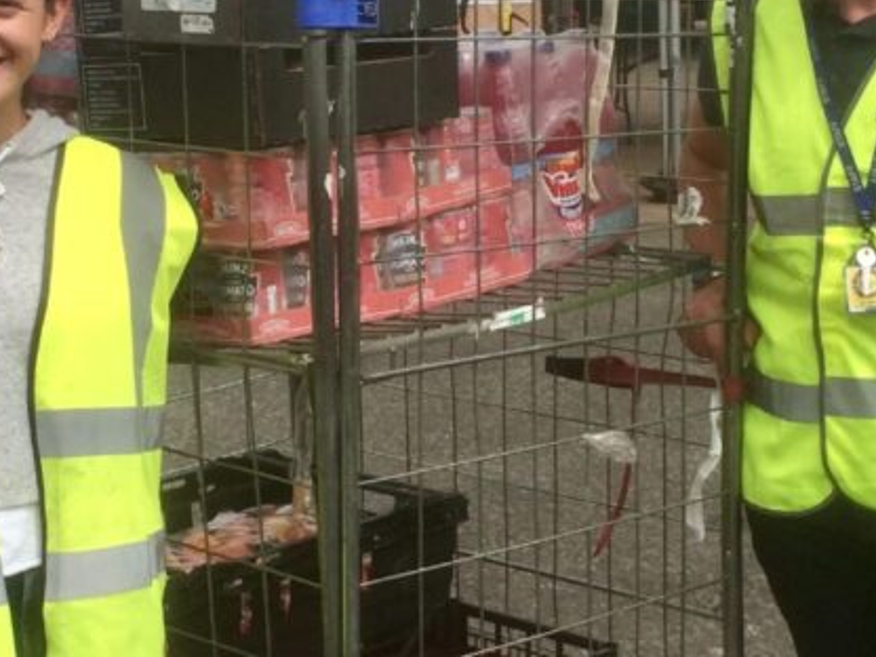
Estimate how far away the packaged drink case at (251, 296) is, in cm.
235.2
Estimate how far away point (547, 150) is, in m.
2.65
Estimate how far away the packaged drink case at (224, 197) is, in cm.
233.2
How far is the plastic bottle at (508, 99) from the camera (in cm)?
263.3
